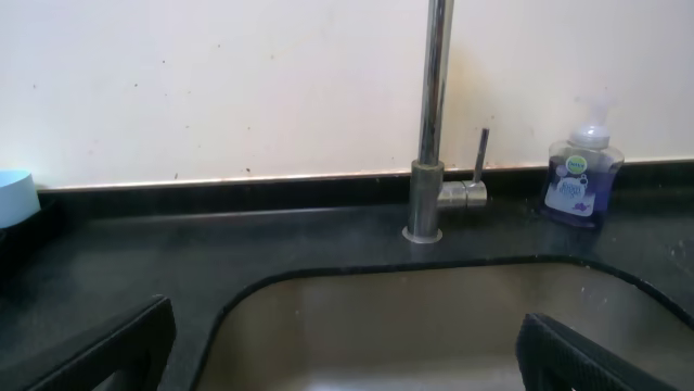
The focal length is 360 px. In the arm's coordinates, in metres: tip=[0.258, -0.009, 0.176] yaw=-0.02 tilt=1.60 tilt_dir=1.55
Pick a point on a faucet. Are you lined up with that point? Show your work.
Faucet: at (431, 120)
Spot straight below the gripper: below the picture
Offset right in the picture ≈ 0.090 m
Offset up in the picture ≈ 0.340 m
Picture right, in the arm's axes = (cos(yaw), sin(yaw)) = (cos(-0.02), sin(-0.02)) = (1.000, -0.020)
Picture up, in the arm's axes = (-sin(yaw), cos(yaw)) = (0.020, 1.000)
Move = offset right × picture right + offset up × picture up = 0.090 × (1.000, -0.020) + 0.340 × (0.020, 1.000) = (0.097, 0.338) m
Target = tip + move = (0.258, -0.009) + (0.097, 0.338) = (0.355, 0.329) m
Length of the move = √(0.097² + 0.338²) = 0.352 m
Lined up (within 0.02 m)? 0.352 ≥ 0.02, so no
